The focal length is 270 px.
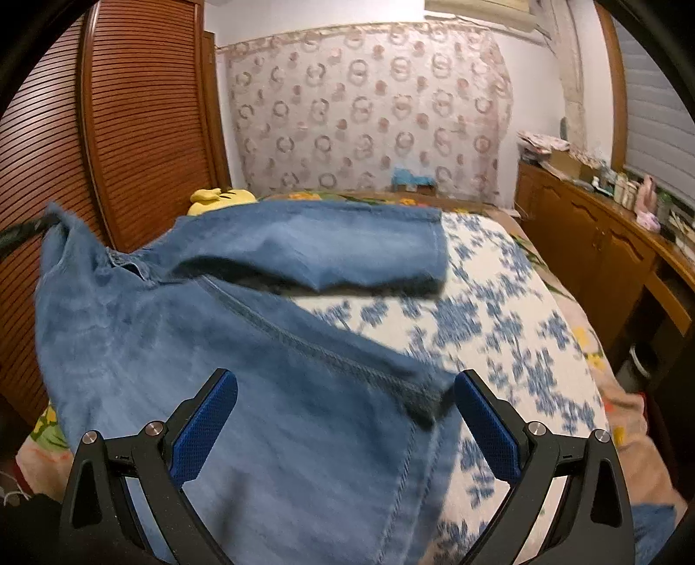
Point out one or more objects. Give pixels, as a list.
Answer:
- pants [217, 348]
- wooden slatted wardrobe [130, 131]

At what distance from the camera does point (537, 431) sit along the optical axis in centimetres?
6.2

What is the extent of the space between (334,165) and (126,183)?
1.613 metres

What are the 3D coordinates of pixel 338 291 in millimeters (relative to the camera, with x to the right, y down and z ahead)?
(-7, -6, 255)

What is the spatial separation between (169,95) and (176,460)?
134.2cm

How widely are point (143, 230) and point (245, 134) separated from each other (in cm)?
159.7

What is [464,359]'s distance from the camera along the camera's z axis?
0.590 ft

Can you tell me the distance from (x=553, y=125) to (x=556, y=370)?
2337 millimetres

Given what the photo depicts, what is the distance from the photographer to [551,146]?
1207mm

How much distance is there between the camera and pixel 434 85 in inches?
58.00

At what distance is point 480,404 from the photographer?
0.085 meters

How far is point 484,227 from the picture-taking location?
0.353 m

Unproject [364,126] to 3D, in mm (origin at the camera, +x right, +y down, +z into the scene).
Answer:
(138, -1283, 1777)

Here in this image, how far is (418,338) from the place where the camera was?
0.662 feet

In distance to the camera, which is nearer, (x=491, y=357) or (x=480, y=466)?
(x=480, y=466)

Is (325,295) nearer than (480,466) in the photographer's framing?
No

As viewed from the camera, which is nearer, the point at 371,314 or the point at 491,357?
the point at 491,357

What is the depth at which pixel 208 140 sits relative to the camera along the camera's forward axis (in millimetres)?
1074
